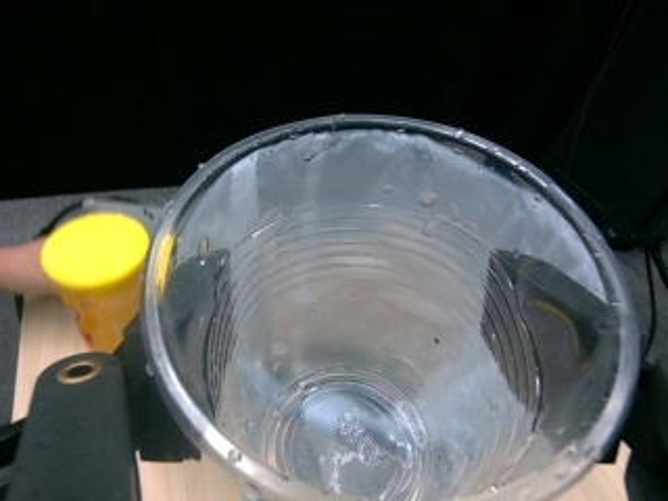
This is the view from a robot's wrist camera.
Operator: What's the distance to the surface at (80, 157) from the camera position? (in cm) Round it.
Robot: 106 centimeters
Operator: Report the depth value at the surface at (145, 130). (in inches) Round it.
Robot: 42 inches
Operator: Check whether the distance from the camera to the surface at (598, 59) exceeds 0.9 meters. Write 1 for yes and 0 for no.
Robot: 1
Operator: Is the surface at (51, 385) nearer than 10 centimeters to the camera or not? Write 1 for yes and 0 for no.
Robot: 1
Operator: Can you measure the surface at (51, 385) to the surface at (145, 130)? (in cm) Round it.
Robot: 114 centimeters
